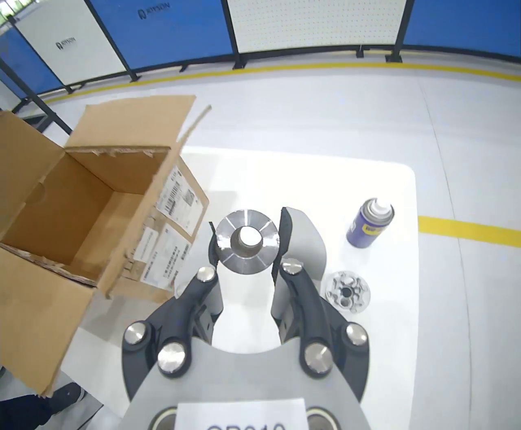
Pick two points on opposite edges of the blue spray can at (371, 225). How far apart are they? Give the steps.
Real span ≈ 4.2 cm
Opposite edges: (355, 216), (382, 231)
Span in pixels = √((382 − 355)² + (231 − 216)²) = 31 px
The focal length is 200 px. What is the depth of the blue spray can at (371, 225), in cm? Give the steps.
Depth = focal length × real span / span in pixels = 200 × 4.2 / 31 = 27.1 cm
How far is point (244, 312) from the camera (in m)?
0.333
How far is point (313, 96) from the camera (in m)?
1.614
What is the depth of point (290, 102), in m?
1.632
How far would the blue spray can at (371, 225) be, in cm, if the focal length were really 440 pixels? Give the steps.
Depth = focal length × real span / span in pixels = 440 × 4.2 / 31 = 59.6 cm
